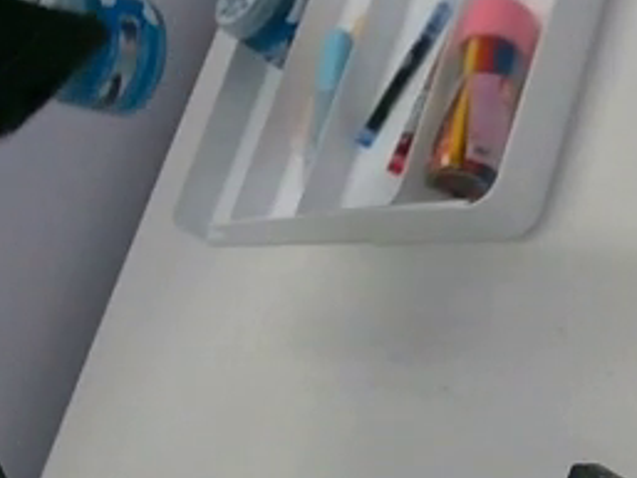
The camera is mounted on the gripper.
Can you tell how far point column 457, row 442 is from the camera (centimetres)? Leave out the unit. -> 52.0
So how far away from us is point column 521, row 256 in this picture (centimetres)? Leave out the unit. -> 54.7
What distance separates point column 276, row 370 from the camera (centimetres)? Leave out the unit. -> 66.2
Estimate how far from the lens point column 115, row 23 is. In centimetres, please. Leave out the unit. -> 49.5
Check the photo: how much farther is point column 50, row 370 than point column 606, row 221 (centimetres)? Leave out the unit. -> 37.4
